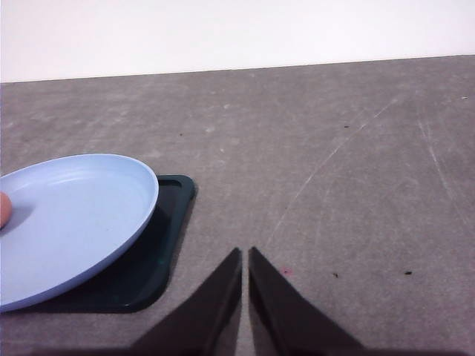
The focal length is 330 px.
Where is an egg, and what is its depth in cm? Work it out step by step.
Location: (5, 204)
Edges: (5, 194), (5, 223)
Span in the image = 223 - 194 = 29 px
Physical span ≈ 2.6 cm
Distance = focal length × physical span / span in the image = 330 × 2.6 / 29 = 29.6 cm
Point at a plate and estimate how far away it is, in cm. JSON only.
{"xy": [83, 207], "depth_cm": 32.9}
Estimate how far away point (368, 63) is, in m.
0.668
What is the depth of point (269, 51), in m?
0.676
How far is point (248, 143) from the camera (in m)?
0.434
